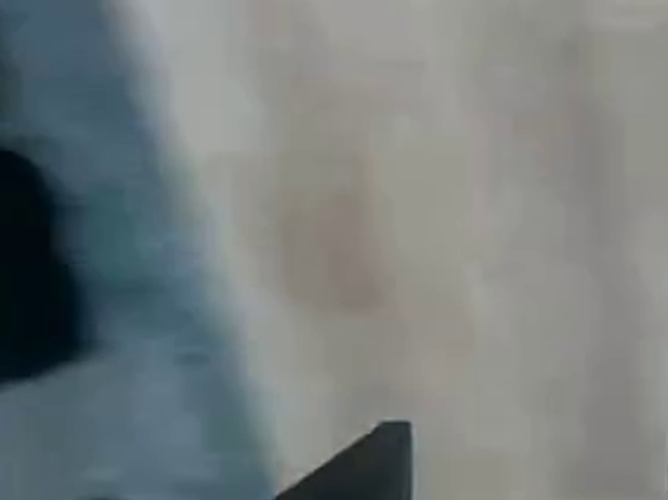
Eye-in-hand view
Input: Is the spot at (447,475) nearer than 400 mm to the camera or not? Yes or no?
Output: yes
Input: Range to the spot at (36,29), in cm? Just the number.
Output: 27.0
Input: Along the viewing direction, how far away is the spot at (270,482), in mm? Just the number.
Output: 285
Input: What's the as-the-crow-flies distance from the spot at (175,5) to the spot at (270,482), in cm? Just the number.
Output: 16.5
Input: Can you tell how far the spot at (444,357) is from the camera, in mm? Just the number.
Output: 253
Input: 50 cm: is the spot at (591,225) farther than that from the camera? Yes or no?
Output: no
